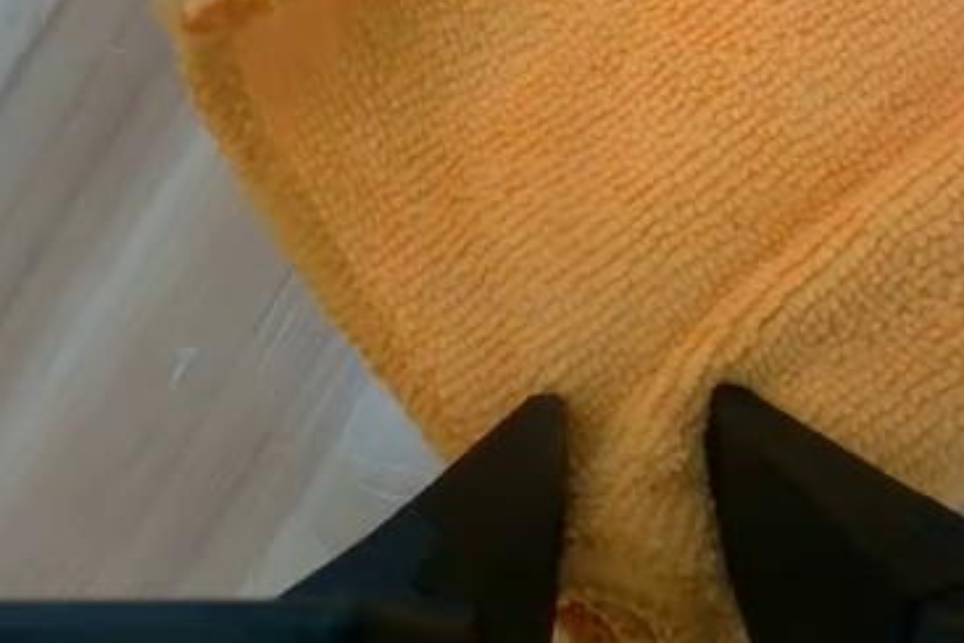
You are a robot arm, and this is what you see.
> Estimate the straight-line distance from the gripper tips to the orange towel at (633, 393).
0.5 centimeters.
